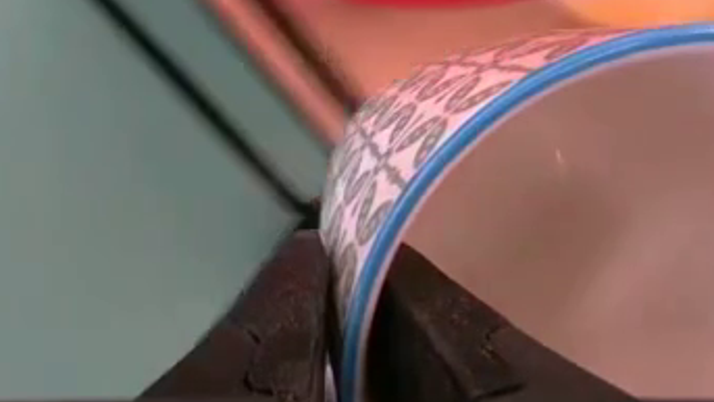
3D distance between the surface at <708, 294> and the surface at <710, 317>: 0.4 centimetres
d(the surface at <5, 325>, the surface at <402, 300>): 31.8 centimetres
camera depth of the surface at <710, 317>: 13.3 centimetres
